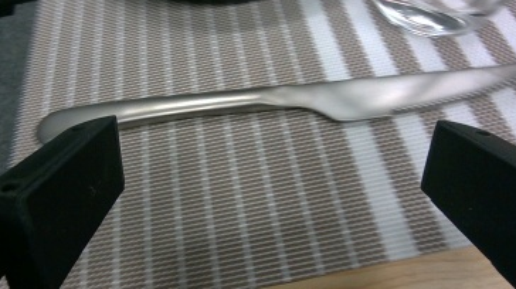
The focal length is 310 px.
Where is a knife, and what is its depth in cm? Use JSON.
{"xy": [355, 99], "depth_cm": 13.7}
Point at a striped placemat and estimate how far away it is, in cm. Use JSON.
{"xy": [271, 199], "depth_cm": 12.4}
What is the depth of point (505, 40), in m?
0.148
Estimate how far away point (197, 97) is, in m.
0.141
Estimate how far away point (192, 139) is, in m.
0.139
